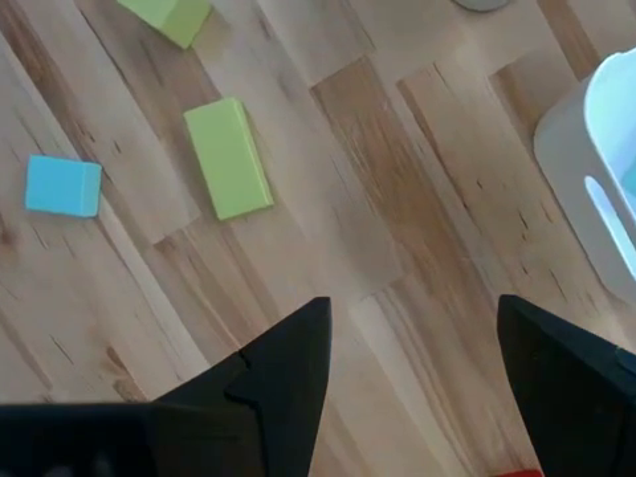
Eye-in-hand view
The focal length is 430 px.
Query: When listing objects in order starting from the image's left edge, does the green bar come after or before the gripper?
Result: Before.
Query: In the camera image, the teal cube near column 61, row 187 is present on which side of the green bar: right or left?
Result: Left.
Query: Someone sharing the camera's viewpoint is told to glance toward the teal cube near column 61, row 187. With 12 o'clock straight ahead, should they glance nearer 9 o'clock or 3 o'clock?
Result: 9 o'clock.
